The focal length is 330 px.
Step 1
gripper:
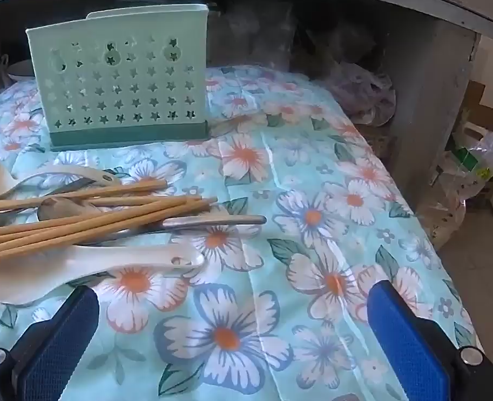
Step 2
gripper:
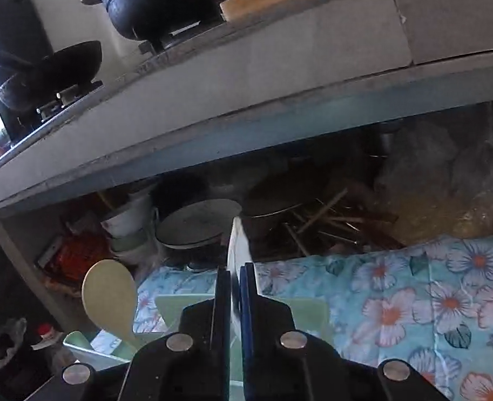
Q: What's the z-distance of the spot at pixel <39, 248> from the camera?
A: Around 32.0 in.
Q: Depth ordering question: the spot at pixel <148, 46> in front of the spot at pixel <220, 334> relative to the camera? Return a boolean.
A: False
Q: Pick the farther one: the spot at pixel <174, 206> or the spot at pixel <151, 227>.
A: The spot at pixel <174, 206>, by depth.
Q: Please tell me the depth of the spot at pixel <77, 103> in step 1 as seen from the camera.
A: About 12.0 in from the camera.
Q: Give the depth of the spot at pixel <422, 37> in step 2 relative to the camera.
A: Roughly 6.8 in.
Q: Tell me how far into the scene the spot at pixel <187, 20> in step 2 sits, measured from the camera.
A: 17.9 in or so.
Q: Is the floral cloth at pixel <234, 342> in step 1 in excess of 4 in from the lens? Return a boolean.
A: True
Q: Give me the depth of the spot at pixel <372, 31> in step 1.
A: I'd estimate 27.4 in.
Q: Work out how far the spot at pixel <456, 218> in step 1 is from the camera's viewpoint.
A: Around 33.2 in.
